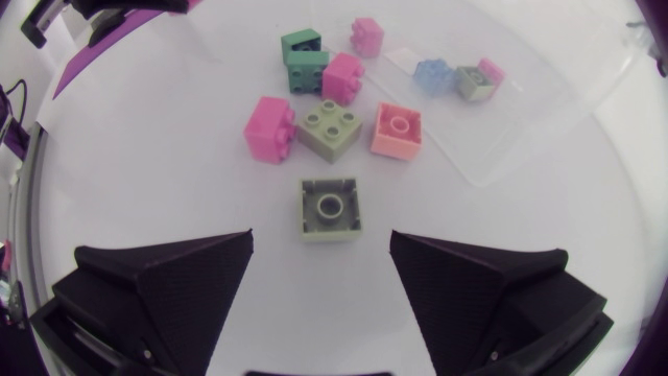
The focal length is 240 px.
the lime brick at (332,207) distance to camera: 5.0 inches
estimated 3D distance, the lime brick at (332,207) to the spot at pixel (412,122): 3.3 inches
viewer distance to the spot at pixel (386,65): 8.5 inches
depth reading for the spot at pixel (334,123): 6.0 inches
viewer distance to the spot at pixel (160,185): 5.8 inches
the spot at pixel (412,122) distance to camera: 6.2 inches
